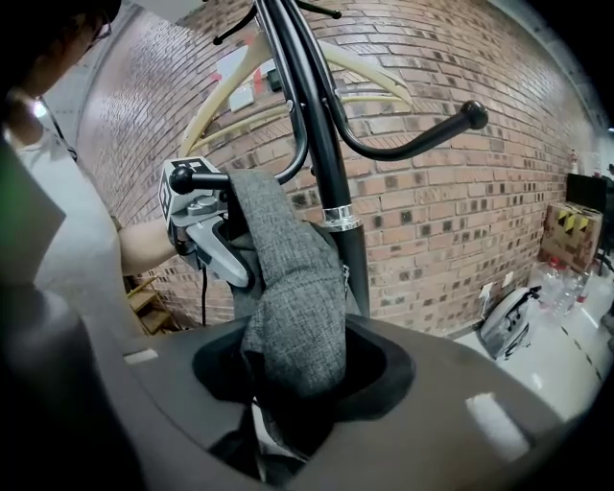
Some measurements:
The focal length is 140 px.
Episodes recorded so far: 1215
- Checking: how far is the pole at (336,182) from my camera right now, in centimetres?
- Around 13.2 cm.
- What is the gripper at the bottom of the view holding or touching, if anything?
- The dark gripper at the bottom appears to be touching or holding a grey fabric item with a strap.
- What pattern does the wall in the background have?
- Reddish brick pattern
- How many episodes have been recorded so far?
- So far, 1215 episodes have been recorded.
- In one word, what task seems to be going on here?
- Hanging
